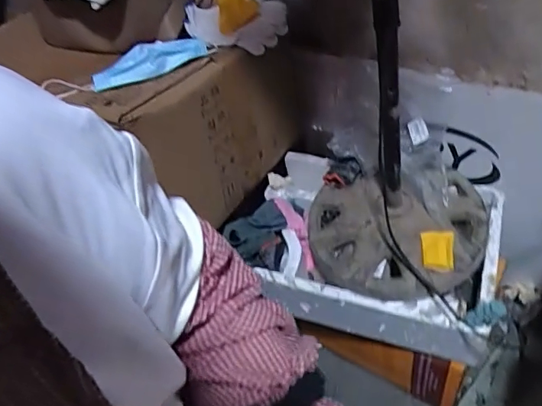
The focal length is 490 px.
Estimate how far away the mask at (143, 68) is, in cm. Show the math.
Opposite edges: (92, 76), (208, 47)
Real size ≈ 17.2 cm
Size in the image = √((208 − 92)² + (76 − 47)²) = 120 px
Depth = focal length × real size / size in the image = 490 × 17.2 / 120 = 70.2 cm
